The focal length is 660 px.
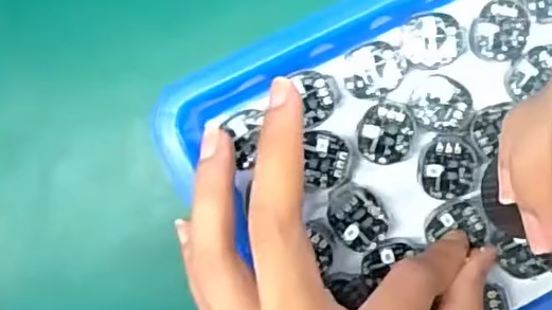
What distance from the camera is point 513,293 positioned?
29.0 cm

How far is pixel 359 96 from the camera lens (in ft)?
0.933

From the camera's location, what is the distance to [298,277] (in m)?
0.229

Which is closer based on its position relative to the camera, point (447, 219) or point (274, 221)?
point (274, 221)

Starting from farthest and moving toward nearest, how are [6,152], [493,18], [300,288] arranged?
[6,152], [493,18], [300,288]

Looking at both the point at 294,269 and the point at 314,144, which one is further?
the point at 314,144

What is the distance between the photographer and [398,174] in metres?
0.299

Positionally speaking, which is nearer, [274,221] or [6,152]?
[274,221]

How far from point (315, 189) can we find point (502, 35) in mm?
108

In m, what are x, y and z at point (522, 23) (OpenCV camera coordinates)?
(0.109, -0.058, 0.279)

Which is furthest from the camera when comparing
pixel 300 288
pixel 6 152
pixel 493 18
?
pixel 6 152

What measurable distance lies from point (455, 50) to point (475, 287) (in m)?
0.103

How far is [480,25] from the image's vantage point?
28.1 cm

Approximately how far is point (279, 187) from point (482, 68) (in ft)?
0.376

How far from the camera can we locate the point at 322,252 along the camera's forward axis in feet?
0.946

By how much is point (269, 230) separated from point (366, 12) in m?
0.117

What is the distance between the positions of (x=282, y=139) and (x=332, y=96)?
0.058 m

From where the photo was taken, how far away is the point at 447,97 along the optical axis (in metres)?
0.284

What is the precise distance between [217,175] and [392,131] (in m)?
0.080

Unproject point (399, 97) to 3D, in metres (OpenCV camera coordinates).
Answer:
(0.054, -0.025, 0.285)

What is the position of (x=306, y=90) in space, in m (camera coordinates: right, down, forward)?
(0.013, -0.028, 0.285)

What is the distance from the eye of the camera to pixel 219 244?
0.248 m

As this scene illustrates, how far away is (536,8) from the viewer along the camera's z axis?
0.912 ft
